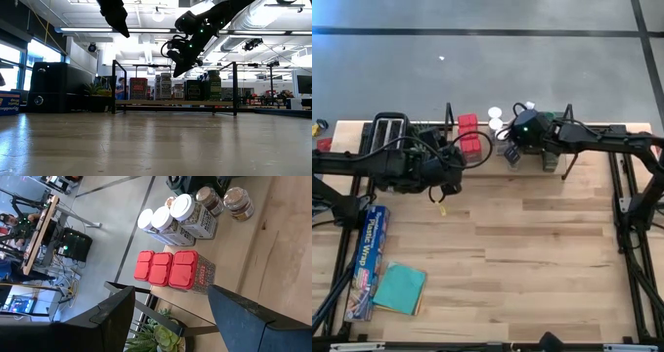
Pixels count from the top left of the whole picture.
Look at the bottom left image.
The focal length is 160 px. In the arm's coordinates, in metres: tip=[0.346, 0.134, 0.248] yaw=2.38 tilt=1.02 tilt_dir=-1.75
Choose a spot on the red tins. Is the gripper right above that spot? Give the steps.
Red tins: pixel (183, 276)
Going straight down, the gripper lands at: (258, 321)
Error right in the image ≈ -0.066 m
Error up in the image ≈ 0.066 m
Image right, in the arm's axes = (cos(yaw), sin(yaw)) = (cos(2.38), sin(2.38)) = (-0.724, 0.690)
Image up, in the arm's axes = (-sin(yaw), cos(yaw)) = (-0.690, -0.724)
Move = error right × image right + error up × image up = -0.066 × (-0.724, 0.690) + 0.066 × (-0.690, -0.724) = (0.002, -0.093) m
Target = tip + move = (0.346, 0.134) + (0.002, -0.093) = (0.348, 0.041) m
Length of the move = √(0.002² + (-0.093)²) = 0.093 m
Lined up (within 0.02 m)? 0.093 ≥ 0.02, so no
